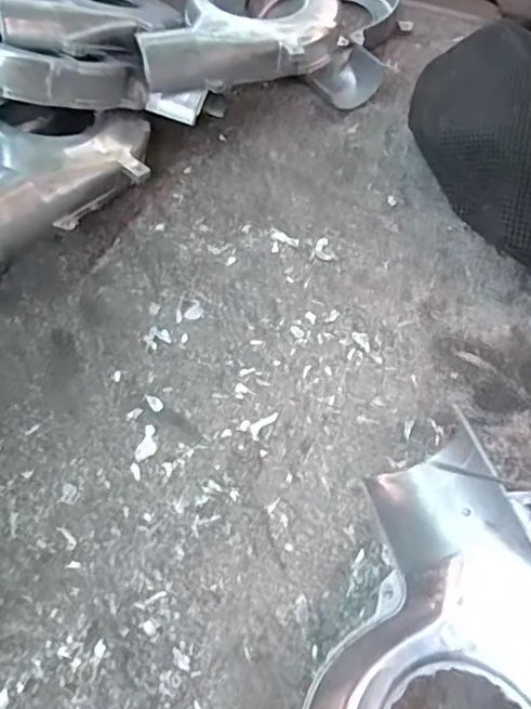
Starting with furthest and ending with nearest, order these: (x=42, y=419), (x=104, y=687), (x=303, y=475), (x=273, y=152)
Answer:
(x=273, y=152) → (x=42, y=419) → (x=303, y=475) → (x=104, y=687)

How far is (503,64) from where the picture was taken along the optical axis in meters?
0.428

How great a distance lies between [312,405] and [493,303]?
0.143 meters

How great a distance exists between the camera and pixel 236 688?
1.042 ft

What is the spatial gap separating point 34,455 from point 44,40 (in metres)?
0.304

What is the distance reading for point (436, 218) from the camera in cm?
45.3

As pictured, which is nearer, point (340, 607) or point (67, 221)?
point (340, 607)

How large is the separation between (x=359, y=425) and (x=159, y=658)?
0.522ft

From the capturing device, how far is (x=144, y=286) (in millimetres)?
448

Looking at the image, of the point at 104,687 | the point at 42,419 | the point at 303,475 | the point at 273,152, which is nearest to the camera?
the point at 104,687

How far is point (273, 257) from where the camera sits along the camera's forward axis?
45.0 centimetres

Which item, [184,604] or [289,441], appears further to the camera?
[289,441]

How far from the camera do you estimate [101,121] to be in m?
0.474

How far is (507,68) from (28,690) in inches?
18.62

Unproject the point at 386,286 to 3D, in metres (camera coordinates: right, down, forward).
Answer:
(0.085, -0.048, 0.427)

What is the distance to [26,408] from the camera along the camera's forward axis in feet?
1.340

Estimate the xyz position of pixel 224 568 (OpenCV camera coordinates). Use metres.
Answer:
(-0.020, 0.112, 0.346)

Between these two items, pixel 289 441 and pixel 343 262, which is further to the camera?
pixel 343 262

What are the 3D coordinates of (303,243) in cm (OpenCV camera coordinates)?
(2.9, -8.3, 45.4)

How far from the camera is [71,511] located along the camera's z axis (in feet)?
1.216

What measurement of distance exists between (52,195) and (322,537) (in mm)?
280

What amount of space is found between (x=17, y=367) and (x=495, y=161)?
13.77 inches

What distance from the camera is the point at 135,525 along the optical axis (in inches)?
14.30
